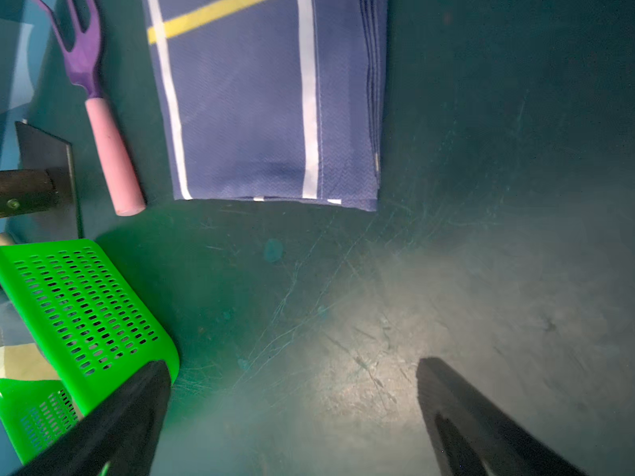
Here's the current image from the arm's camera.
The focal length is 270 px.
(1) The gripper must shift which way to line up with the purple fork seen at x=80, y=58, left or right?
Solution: left
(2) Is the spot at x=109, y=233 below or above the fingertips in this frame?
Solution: above
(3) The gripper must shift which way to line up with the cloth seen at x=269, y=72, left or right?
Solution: left
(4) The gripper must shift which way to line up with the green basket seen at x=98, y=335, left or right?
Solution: left
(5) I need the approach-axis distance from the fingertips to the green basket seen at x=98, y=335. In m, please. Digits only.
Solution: 0.115
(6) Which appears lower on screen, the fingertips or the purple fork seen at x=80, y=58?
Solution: the fingertips
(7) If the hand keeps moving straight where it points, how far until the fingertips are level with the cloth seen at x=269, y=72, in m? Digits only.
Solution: 0.123
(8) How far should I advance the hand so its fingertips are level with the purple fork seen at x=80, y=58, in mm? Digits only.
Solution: 225
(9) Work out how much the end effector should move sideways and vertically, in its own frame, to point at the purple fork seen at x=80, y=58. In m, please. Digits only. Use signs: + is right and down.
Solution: [-0.193, -0.110]
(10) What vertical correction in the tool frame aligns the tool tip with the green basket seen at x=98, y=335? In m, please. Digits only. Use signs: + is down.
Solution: 0.099
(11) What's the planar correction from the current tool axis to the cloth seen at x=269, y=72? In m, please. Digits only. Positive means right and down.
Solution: [-0.011, -0.096]
